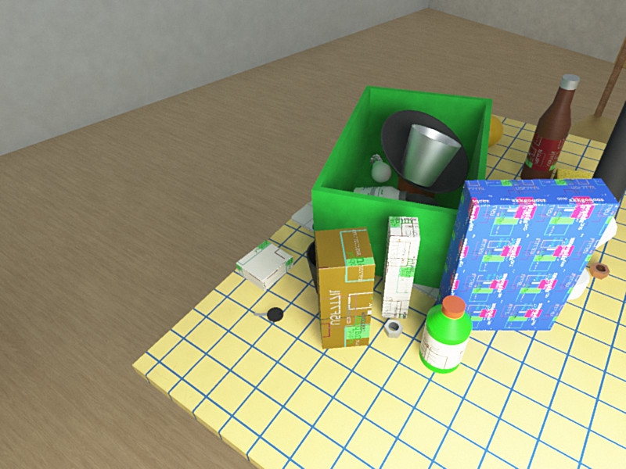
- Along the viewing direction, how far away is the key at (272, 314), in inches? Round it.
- 30 inches
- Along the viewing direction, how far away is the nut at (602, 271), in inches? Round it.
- 32 inches
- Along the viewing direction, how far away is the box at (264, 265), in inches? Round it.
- 32 inches
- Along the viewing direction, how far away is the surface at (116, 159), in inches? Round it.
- 106 inches
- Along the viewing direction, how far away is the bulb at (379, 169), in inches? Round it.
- 38 inches
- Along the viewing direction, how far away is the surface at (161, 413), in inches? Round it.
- 61 inches
